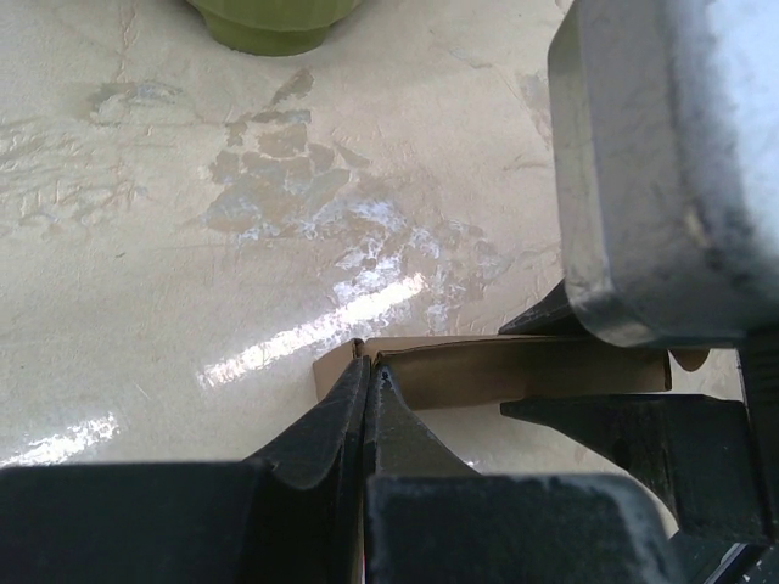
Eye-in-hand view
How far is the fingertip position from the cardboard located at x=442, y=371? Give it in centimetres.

Approximately 2.5 centimetres.

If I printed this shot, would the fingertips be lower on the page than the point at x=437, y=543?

No.

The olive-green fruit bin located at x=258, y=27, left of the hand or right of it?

Left.

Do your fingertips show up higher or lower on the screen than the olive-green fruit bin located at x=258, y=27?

Lower.

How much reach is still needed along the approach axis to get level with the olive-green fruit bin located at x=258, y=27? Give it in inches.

Approximately 7.3 inches.

